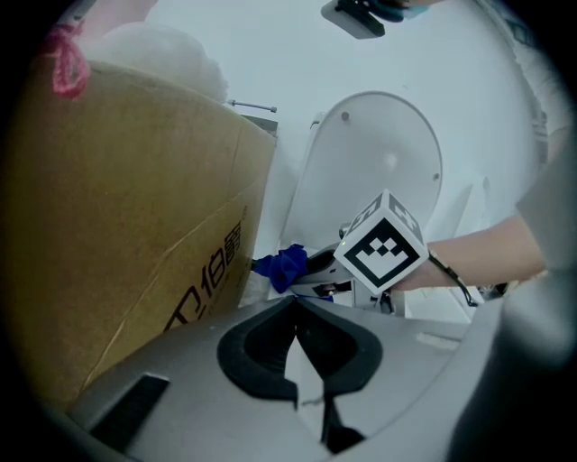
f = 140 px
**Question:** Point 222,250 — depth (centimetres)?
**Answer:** approximately 23.5 centimetres

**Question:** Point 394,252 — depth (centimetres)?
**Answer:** approximately 9.8 centimetres

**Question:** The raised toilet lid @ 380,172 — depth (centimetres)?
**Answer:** approximately 24.4 centimetres

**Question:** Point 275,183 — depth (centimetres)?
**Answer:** approximately 50.9 centimetres

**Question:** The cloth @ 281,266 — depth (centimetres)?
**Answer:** approximately 20.7 centimetres

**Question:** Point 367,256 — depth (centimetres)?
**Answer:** approximately 11.2 centimetres

